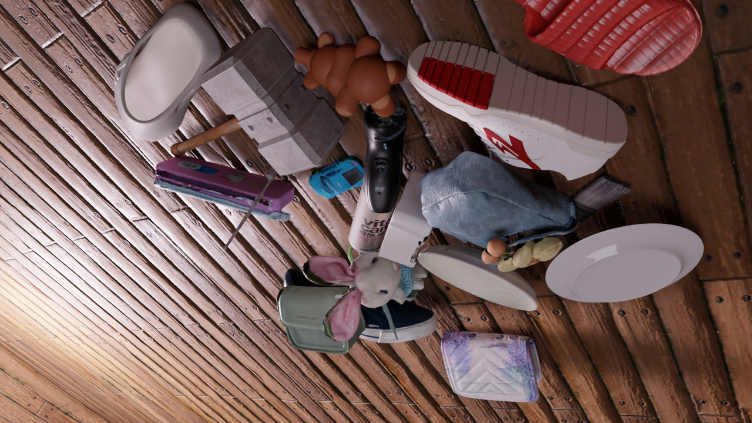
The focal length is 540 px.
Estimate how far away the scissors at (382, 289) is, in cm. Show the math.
Edge pixels: (347, 256), (421, 288)
Actual size across the view ≈ 12.7 cm
Size in the image = √((421 − 347)² + (288 − 256)²) = 81 px
Distance from the camera = focal length × actual size ÷ size in the image = 540 × 12.7 ÷ 81 = 84.7 cm
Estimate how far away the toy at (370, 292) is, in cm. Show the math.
Edge pixels: (303, 272), (425, 272)
Actual size across the view ≈ 17.9 cm
Size in the image = 425 − 303 = 122 px
Distance from the camera = focal length × actual size ÷ size in the image = 540 × 17.9 ÷ 122 = 79.2 cm
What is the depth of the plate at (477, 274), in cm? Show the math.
Edge pixels: (424, 249), (538, 306)
Actual size across the view ≈ 18.3 cm
Size in the image = √((538 − 424)² + (306 − 249)²) = 127 px
Distance from the camera = focal length × actual size ÷ size in the image = 540 × 18.3 ÷ 127 = 77.8 cm
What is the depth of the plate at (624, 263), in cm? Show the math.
Edge pixels: (546, 280), (704, 246)
Actual size across the view ≈ 20.5 cm
Size in the image = √((704 − 546)² + (280 − 246)²) = 162 px
Distance from the camera = focal length × actual size ÷ size in the image = 540 × 20.5 ÷ 162 = 68.3 cm
